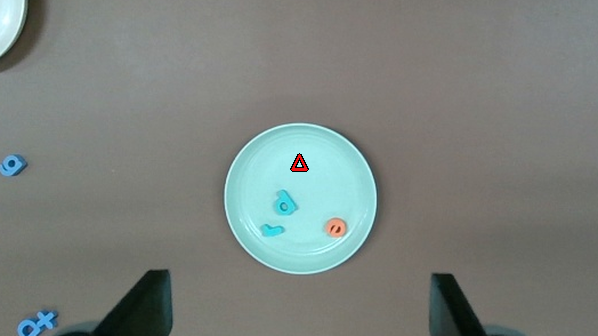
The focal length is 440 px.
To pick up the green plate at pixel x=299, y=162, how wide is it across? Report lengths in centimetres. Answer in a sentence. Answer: The true width of the green plate at pixel x=299, y=162 is 20.0cm.
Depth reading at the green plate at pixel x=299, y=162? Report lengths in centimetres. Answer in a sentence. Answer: In this image, the depth of the green plate at pixel x=299, y=162 is roughly 58.8cm.
